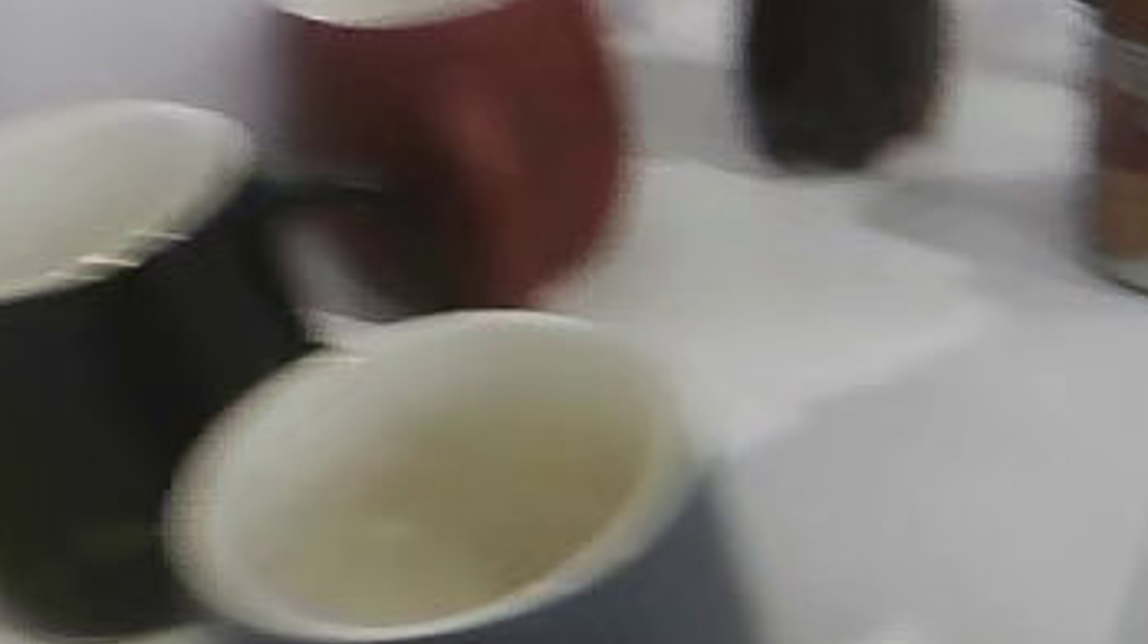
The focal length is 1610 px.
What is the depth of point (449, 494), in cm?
28.8
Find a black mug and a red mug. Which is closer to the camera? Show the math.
Black mug: pixel (70, 277), depth ≈ 30.7 cm
Red mug: pixel (442, 34), depth ≈ 38.0 cm
Depths: 30.7 < 38.0
Closer: black mug
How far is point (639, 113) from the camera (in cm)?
50.4
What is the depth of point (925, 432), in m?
0.359
